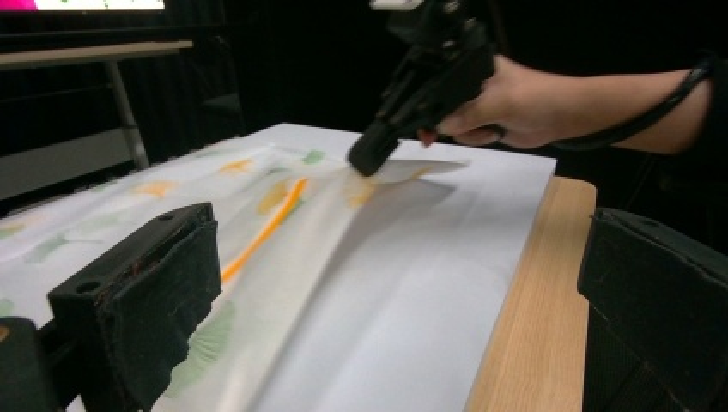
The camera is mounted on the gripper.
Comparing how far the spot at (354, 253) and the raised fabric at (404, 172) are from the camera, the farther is the raised fabric at (404, 172).
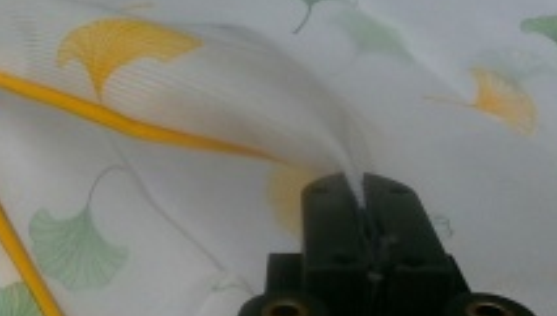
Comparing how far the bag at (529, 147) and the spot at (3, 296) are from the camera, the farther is the bag at (529, 147).
